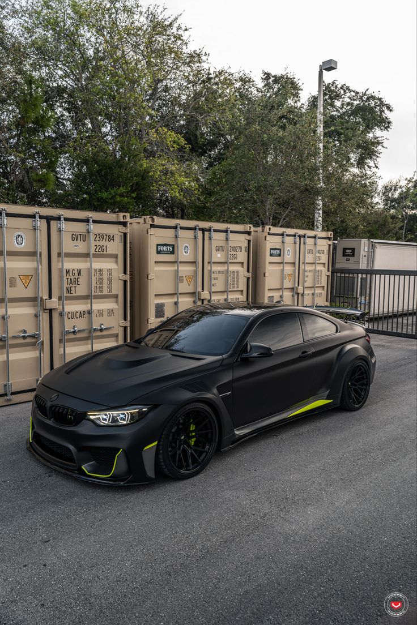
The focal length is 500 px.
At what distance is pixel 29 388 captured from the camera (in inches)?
280

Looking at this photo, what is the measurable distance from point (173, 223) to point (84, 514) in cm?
569

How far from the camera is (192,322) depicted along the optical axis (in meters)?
5.85

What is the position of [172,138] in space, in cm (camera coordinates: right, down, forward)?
(-141, -680, 1944)

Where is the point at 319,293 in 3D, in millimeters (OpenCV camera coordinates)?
(2735, -469, 12266)

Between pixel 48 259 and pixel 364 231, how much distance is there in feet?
72.1

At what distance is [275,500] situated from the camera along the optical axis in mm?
4191

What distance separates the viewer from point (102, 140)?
64.7ft

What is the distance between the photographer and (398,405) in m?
6.90

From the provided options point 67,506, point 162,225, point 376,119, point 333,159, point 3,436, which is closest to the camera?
point 67,506

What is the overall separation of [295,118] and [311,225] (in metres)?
4.11

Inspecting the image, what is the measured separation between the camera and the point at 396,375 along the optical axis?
868 centimetres

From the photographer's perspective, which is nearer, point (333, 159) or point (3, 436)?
point (3, 436)

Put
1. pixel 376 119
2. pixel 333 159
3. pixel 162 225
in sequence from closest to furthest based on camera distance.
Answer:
pixel 162 225 < pixel 333 159 < pixel 376 119

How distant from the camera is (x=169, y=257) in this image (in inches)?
343

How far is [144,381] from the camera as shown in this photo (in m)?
4.45

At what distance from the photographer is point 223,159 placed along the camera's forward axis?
2372 centimetres

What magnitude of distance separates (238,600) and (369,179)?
19.6 meters

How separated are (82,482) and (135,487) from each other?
49cm

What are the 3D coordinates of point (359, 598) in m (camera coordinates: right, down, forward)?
(0.92, 1.74, 3.02)

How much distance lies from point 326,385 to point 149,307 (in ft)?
11.9

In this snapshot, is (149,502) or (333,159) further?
(333,159)

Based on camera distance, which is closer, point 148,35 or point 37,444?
point 37,444
